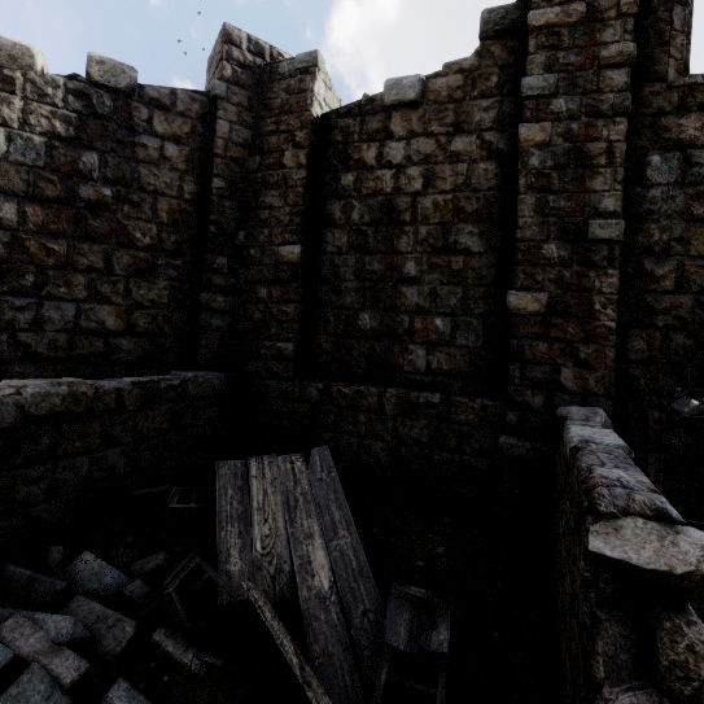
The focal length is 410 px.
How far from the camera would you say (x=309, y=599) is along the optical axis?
4090mm

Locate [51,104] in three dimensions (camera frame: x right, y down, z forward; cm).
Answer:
(-443, -368, 620)

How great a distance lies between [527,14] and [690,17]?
85.8 inches

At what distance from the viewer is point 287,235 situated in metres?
7.13

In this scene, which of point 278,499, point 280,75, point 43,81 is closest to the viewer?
point 278,499

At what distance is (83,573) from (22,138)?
5.93m

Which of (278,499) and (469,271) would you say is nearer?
(278,499)

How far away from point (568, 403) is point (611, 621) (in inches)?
146

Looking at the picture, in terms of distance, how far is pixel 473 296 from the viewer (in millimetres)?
6149

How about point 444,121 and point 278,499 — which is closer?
point 278,499

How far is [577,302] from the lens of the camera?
529cm

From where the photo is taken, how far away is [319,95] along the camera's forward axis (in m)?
7.11

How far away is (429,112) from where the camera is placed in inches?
252

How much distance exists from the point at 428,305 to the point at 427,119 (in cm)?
299

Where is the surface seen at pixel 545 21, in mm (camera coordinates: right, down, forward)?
(2692, -4599, 5393)

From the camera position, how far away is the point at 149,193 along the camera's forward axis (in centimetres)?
695

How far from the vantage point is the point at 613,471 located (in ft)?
8.44

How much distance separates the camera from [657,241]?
17.0 ft

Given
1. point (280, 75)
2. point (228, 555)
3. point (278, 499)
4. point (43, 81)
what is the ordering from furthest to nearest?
point (280, 75) → point (43, 81) → point (278, 499) → point (228, 555)

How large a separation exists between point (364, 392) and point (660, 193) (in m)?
4.94

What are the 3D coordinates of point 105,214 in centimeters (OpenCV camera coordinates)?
(-388, -219, 668)

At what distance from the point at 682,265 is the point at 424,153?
3.95 meters

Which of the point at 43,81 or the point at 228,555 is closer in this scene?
the point at 228,555
